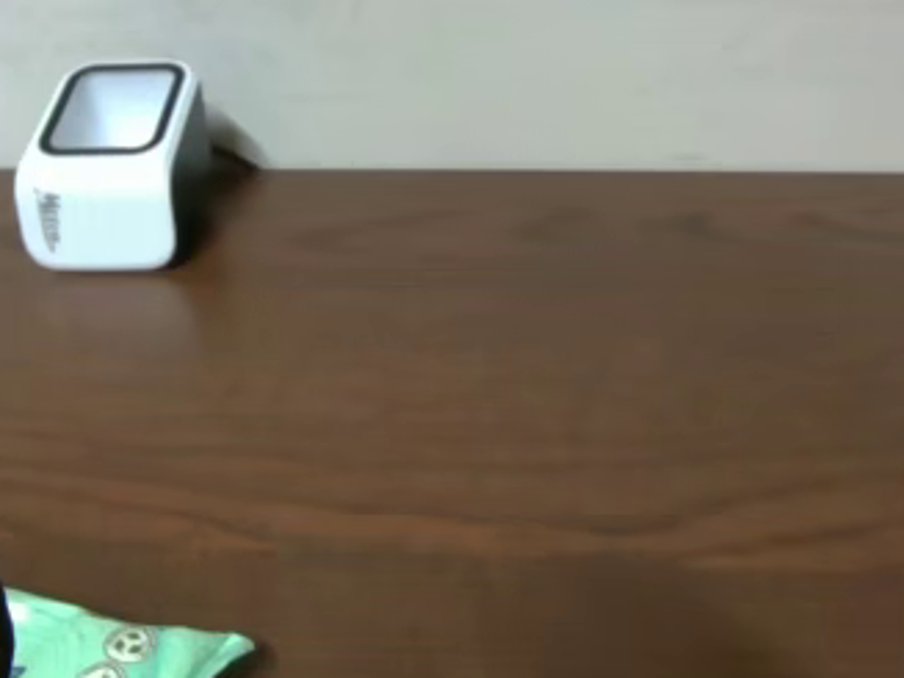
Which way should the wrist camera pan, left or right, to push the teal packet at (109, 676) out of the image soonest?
Right

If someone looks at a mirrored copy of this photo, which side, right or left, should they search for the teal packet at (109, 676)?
Right

